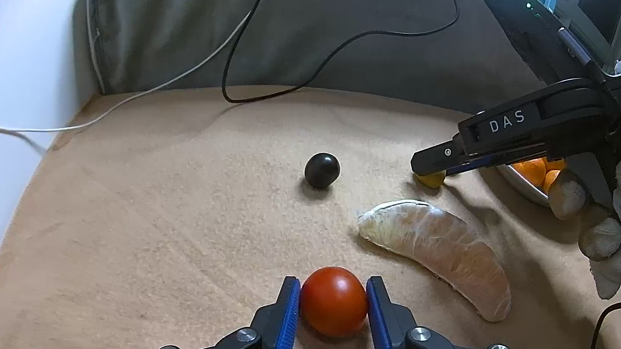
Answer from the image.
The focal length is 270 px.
What distance separates the peeled citrus segment from the camera? Reply in plain English.
It's about 14.7 centimetres away.
Let me check the distance from the dark grape at (322,170) to the peeled citrus segment at (443,246). Reply in plain English.
~8.9 centimetres
which one is more distant the grey cushion or the red tomato
Reply in plain English.
The grey cushion sits farther back.
The grey cushion at (295,14) from the red tomato at (334,301), distance? Reply in plain English.
Approximately 27.4 centimetres.
I'm about to grab the dark grape. How wide is it? Reply in plain English.
2.5 centimetres
